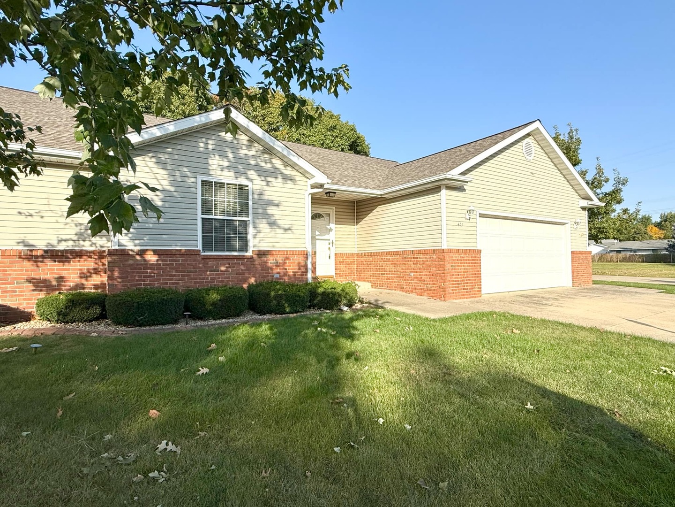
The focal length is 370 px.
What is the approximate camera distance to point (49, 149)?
7.19m

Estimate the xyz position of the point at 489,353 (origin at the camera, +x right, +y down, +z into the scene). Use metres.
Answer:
(2.11, 1.39, 5.15)

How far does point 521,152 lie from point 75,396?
13.5 metres

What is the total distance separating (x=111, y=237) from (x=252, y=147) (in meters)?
3.84

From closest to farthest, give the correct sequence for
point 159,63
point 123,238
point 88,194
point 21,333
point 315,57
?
1. point 88,194
2. point 159,63
3. point 315,57
4. point 21,333
5. point 123,238

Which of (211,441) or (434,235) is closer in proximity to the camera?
(211,441)

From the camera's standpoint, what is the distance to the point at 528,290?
12891 mm

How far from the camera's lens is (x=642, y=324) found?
7168mm

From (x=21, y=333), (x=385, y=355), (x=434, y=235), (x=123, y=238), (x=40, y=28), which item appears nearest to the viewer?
(x=40, y=28)

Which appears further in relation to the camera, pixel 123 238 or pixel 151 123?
pixel 151 123

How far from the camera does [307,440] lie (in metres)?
2.95

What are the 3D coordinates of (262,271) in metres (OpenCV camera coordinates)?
(-1.88, 0.44, 9.33)

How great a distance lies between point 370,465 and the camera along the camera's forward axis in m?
2.62

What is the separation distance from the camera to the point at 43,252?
301 inches

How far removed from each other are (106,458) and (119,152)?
7.19ft

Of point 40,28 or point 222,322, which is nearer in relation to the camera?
point 40,28

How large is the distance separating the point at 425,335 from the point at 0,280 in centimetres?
814

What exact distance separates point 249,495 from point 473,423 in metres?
1.95

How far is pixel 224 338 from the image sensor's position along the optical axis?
5.70 m

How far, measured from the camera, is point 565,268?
14.2 meters

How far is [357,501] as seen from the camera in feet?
7.47

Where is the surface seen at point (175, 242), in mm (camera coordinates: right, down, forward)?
(-3620, -245, 8266)

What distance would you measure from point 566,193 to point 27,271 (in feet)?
55.0
